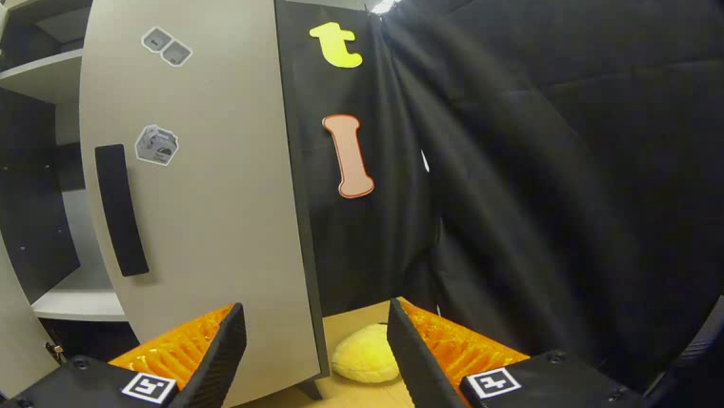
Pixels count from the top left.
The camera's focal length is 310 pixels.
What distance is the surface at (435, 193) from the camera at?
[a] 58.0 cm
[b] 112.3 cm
[b] 112.3 cm
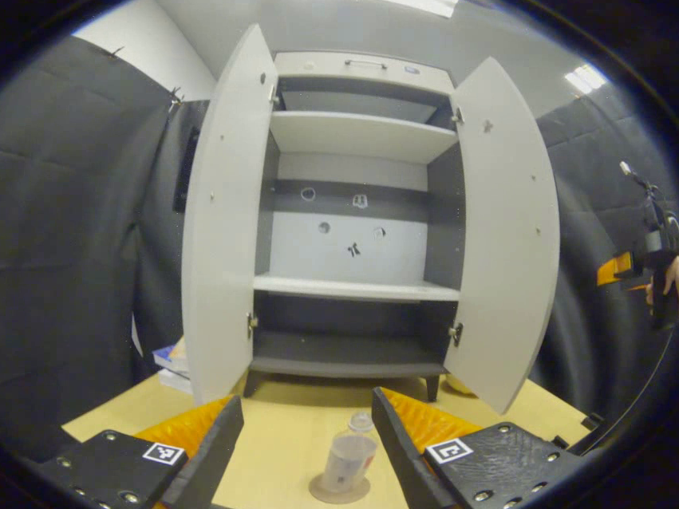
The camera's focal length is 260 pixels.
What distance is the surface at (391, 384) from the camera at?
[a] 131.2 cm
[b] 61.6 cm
[b] 61.6 cm
